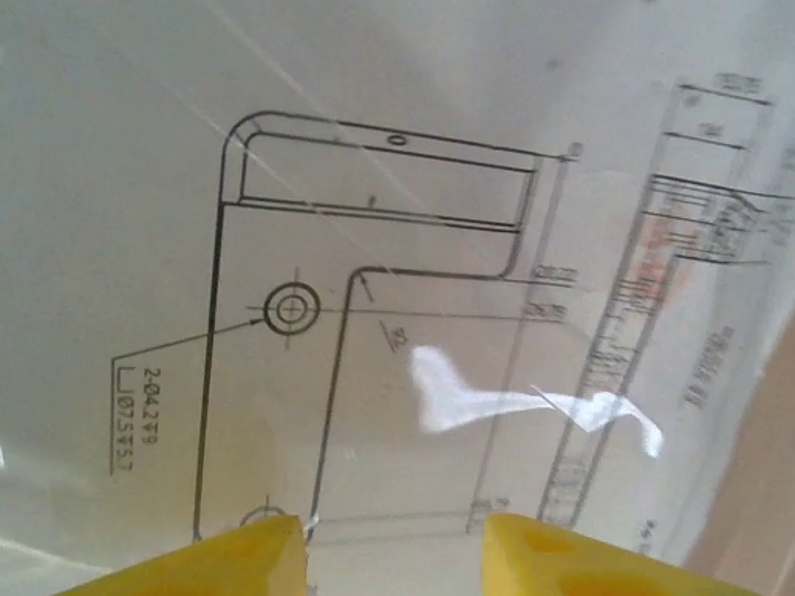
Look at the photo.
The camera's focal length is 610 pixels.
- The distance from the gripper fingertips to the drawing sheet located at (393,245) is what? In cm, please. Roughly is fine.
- 5 cm.
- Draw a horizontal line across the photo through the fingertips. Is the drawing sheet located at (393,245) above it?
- Yes.
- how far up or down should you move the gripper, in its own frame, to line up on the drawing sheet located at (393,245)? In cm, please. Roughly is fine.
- 4 cm up.
